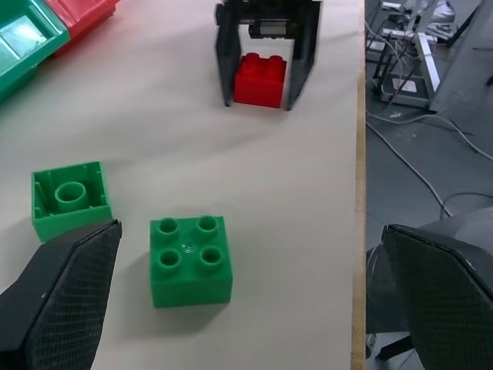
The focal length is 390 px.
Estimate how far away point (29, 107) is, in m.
0.255
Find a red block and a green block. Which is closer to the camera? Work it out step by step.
Red block: at (258, 84), depth ≈ 25.5 cm
Green block: at (190, 261), depth ≈ 15.4 cm
Comparison: 15.4 < 25.5
Closer to the camera: green block
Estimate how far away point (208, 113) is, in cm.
25.6
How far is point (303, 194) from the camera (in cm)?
20.9
